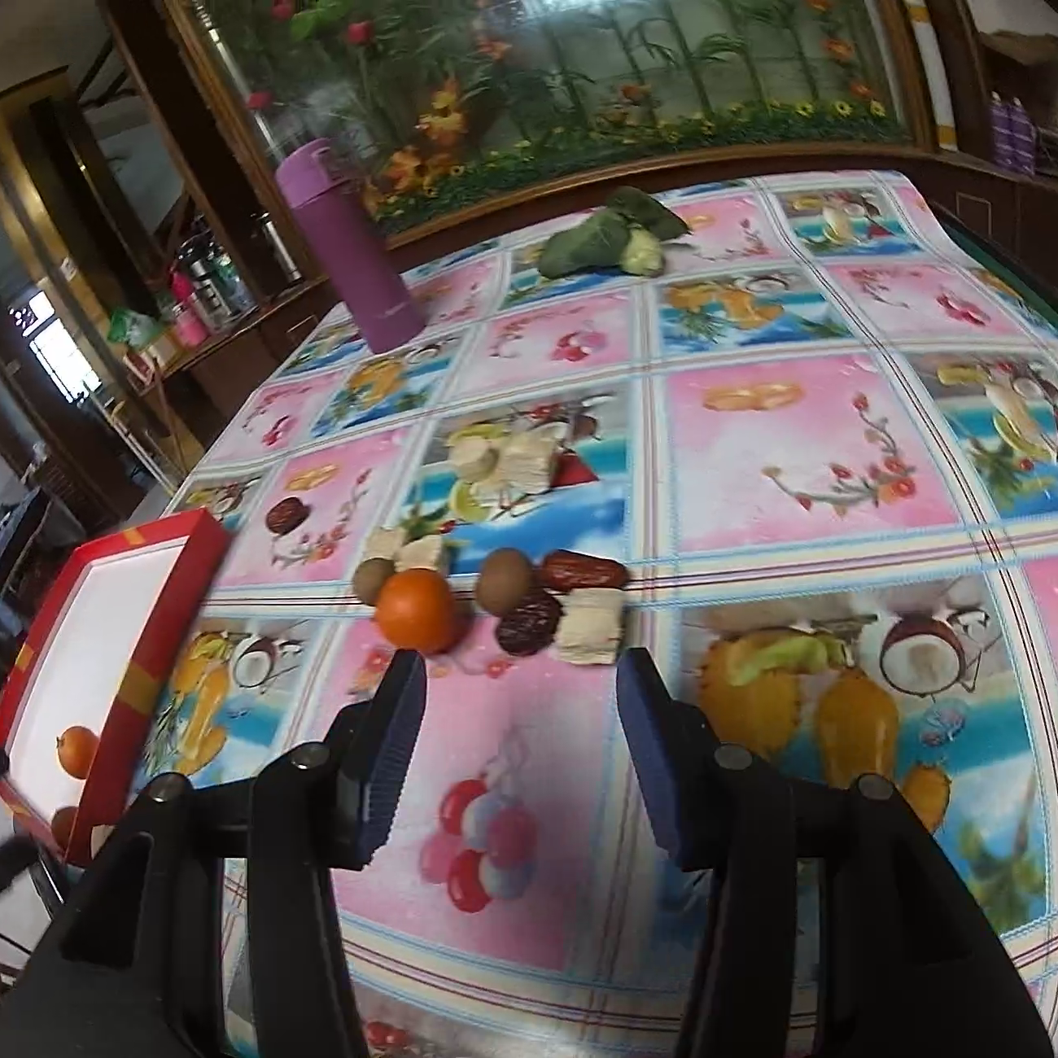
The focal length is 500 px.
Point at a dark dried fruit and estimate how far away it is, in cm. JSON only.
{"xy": [526, 630], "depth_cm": 17.3}
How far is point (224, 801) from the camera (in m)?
0.067
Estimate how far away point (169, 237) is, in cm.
145.5
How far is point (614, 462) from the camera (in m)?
0.234
